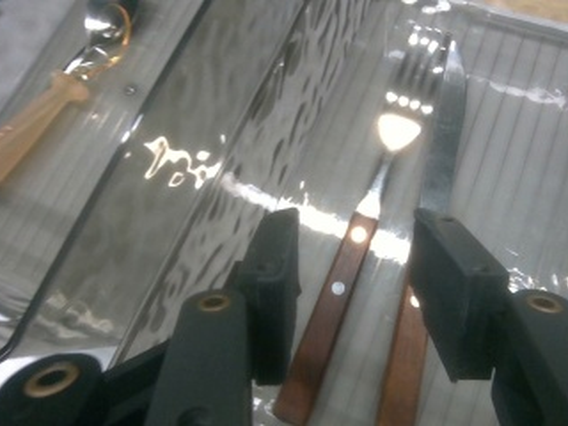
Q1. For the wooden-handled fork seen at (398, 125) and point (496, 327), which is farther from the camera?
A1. wooden-handled fork seen at (398, 125)

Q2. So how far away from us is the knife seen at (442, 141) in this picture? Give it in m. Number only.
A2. 0.200

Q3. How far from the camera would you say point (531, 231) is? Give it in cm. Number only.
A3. 17.9

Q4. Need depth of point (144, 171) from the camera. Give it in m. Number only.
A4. 0.155

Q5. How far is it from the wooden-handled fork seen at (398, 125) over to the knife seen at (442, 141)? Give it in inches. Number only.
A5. 1.0

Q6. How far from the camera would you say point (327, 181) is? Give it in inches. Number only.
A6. 8.1

